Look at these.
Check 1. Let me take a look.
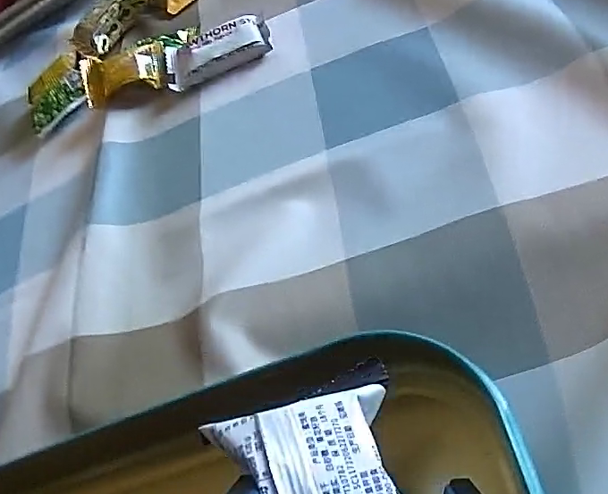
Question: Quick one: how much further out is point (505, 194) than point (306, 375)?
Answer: 2 in

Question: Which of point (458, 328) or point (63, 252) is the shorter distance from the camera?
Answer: Point (458, 328)

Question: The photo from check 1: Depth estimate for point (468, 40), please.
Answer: 12 in

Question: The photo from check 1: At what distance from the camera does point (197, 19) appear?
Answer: 16 in

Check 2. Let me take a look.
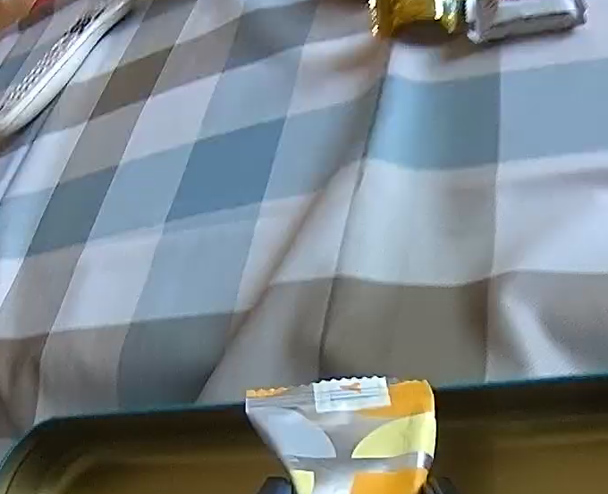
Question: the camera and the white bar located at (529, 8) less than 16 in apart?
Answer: Yes

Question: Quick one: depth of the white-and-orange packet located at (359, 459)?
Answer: 5 in

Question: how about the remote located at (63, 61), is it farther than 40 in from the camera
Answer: No

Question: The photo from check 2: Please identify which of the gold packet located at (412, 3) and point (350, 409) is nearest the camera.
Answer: Point (350, 409)

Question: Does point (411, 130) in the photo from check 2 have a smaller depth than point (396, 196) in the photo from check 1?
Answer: No

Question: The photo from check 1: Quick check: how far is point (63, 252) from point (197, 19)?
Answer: 7 in

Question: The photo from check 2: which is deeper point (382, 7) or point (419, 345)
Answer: Point (382, 7)

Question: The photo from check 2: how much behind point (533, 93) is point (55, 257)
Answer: 4 in

